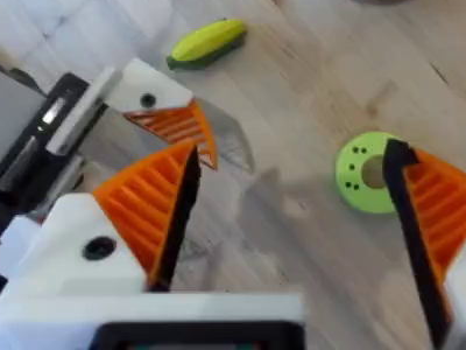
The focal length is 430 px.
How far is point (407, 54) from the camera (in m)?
0.47
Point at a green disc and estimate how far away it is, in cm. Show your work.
Position in the image: (358, 169)
Opposite edges: (363, 211), (367, 133)
Span in the image = √((367 - 363)² + (211 - 133)²) = 78 px
Physical span ≈ 8.2 cm
Depth = focal length · physical span / span in the image = 430 · 8.2 / 78 = 45.2 cm
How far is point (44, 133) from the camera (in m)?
0.28
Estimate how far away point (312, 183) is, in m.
0.47
